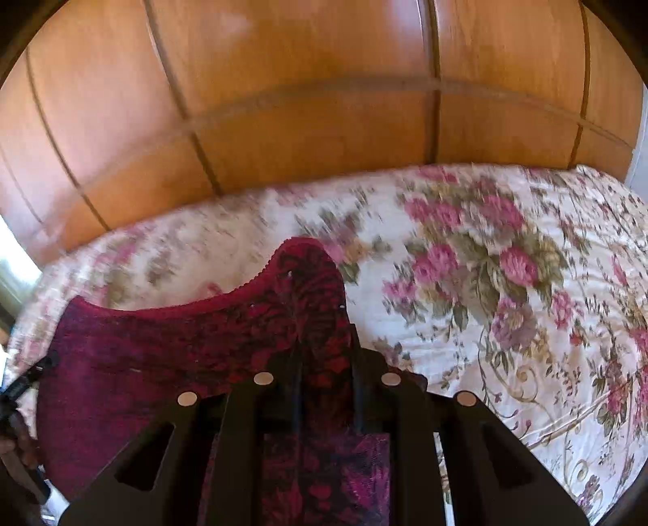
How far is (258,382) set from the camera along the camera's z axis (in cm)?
7.1

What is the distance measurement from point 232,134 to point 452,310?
39.1 cm

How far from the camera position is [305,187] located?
1.174 ft

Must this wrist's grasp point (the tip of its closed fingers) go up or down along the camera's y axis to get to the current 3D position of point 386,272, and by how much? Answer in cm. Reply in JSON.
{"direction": "up", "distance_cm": 3.5}

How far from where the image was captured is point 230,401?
6.2 cm

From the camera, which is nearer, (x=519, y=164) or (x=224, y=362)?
(x=224, y=362)

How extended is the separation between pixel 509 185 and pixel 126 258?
0.639 m

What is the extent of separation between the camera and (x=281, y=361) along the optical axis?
0.082 m

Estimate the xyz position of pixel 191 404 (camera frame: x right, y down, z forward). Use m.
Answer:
(-0.039, 0.040, 0.058)

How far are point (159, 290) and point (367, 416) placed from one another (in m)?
0.301

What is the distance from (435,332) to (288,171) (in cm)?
34.0

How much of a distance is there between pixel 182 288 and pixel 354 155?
12.70 inches

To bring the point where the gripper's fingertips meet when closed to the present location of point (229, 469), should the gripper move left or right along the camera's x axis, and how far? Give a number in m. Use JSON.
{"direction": "left", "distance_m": 0.022}

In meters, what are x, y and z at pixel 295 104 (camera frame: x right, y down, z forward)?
(-0.040, -0.246, 0.306)

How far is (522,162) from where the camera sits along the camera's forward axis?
0.341 m

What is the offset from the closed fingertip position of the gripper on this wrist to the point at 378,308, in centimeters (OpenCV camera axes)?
(4.7, -0.3, 8.3)

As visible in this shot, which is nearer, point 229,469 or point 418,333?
point 229,469

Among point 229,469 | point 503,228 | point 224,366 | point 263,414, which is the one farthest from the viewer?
point 503,228

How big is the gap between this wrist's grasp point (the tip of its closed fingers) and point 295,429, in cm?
7.0

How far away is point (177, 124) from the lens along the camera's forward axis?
308 mm

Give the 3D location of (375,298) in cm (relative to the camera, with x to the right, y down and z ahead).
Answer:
(4.7, 2.5, 21.8)

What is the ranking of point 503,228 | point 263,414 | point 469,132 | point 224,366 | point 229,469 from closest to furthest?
1. point 229,469
2. point 263,414
3. point 224,366
4. point 503,228
5. point 469,132

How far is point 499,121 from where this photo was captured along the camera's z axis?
0.954 ft

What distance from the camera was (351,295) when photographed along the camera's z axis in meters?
0.223

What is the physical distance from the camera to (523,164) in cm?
34.5

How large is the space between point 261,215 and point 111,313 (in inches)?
9.05

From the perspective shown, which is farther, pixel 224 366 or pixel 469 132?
pixel 469 132
